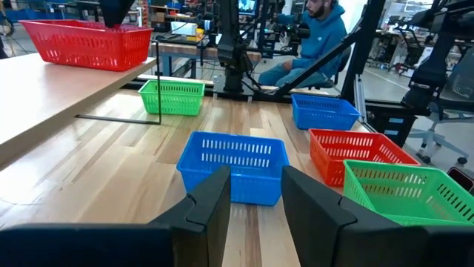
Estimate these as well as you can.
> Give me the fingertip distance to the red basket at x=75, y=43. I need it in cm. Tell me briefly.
38.8 cm in a straight line.
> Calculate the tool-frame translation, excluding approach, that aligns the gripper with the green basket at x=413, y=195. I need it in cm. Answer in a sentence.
It's 26.9 cm to the right and 16.4 cm down in the gripper's frame.
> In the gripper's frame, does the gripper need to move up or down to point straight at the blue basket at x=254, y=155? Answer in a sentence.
To aim directly at the blue basket at x=254, y=155, the end effector must shift, in its own frame, down.
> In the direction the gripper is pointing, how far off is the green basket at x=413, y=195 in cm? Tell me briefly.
22.9 cm along the approach axis.
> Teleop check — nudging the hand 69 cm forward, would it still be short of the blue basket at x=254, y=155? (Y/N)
N
